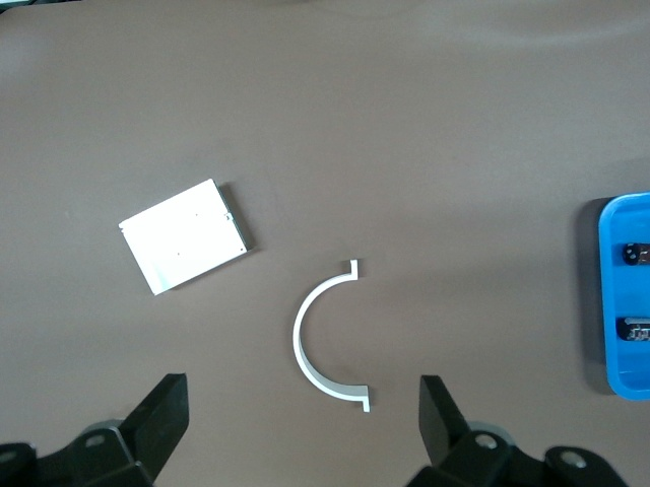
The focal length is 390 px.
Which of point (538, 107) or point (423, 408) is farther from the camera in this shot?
point (538, 107)

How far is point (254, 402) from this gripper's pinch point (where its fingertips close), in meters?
0.410

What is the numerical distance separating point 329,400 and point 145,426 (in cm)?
44.7

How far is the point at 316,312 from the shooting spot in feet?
1.719

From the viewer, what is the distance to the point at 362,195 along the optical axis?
512mm

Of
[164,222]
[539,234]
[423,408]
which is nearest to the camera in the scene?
[423,408]

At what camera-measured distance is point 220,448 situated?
541 millimetres

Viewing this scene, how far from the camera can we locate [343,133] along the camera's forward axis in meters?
0.506

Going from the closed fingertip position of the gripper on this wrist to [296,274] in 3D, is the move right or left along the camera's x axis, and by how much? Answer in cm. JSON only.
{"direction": "left", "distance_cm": 3.2}

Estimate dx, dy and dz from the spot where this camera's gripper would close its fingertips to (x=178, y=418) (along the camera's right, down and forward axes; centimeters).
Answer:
(-4.4, 0.0, -2.2)

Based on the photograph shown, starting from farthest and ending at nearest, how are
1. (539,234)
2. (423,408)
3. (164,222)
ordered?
1. (539,234)
2. (164,222)
3. (423,408)

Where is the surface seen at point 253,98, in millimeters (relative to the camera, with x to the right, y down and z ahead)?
(-96, -191, 504)

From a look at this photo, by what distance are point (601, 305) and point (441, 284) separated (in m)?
0.217

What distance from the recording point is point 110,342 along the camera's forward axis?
531mm

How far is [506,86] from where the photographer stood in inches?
19.64

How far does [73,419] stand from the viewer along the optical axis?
540 millimetres

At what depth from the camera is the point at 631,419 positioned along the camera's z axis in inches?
20.92

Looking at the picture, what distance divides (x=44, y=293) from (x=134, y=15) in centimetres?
38.5

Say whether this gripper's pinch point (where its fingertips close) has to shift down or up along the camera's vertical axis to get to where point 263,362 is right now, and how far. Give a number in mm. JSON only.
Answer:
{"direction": "down", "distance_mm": 93}

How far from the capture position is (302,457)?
54.0 cm

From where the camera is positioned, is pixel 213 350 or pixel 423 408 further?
pixel 213 350

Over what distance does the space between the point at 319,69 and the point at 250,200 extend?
18.9 centimetres

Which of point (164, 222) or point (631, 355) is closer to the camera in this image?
point (164, 222)

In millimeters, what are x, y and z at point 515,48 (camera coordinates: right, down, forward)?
(238, -254, 496)

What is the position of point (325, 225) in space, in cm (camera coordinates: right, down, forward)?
(-0.4, -2.9, 51.5)

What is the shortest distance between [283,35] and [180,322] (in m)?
0.399

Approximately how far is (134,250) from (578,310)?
57.9 cm
